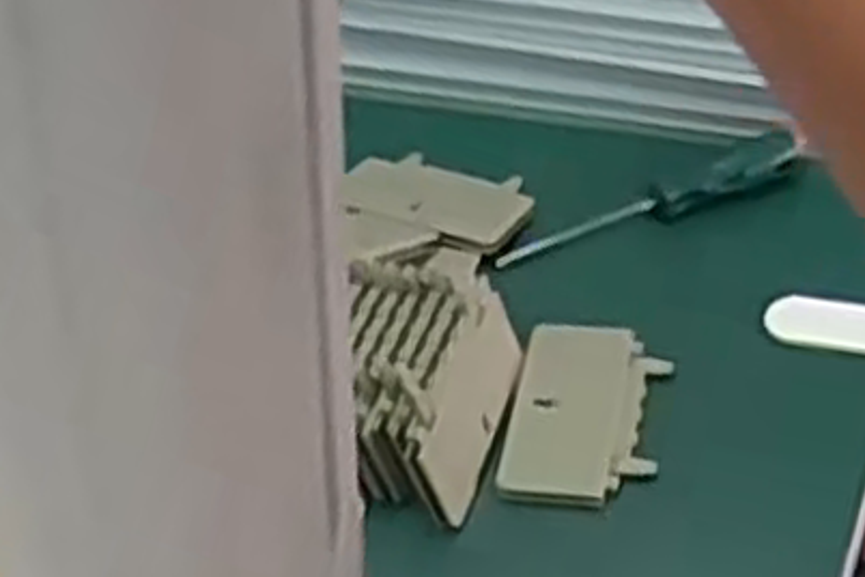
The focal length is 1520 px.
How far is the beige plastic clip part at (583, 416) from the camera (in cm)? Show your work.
Edges: (583, 325), (583, 507)
True size ≈ 6.9 cm
Size in the image = 507 - 325 = 182 px
Depth = focal length × true size / size in the image = 1520 × 6.9 / 182 = 57.6 cm
